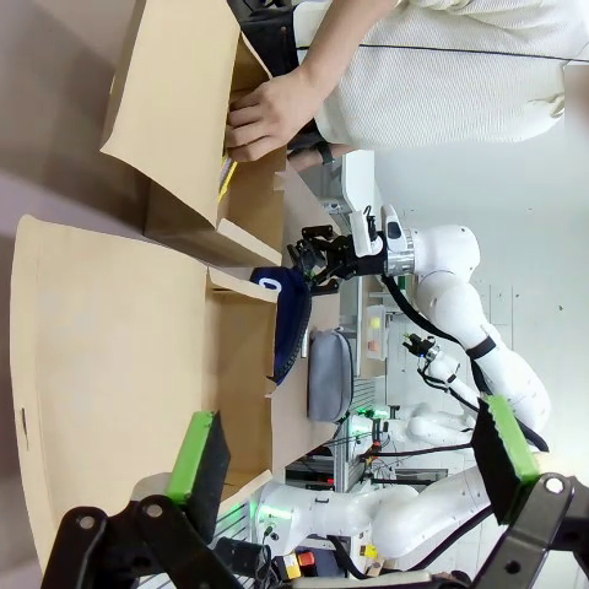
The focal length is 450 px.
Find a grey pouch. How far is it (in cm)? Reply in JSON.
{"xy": [330, 383], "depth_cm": 99.2}
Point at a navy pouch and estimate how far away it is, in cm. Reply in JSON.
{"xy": [295, 300], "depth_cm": 73.6}
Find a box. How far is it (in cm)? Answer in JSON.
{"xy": [188, 61], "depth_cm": 32.0}
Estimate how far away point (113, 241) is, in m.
0.278
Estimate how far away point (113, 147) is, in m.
0.236
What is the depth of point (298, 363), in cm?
92.8
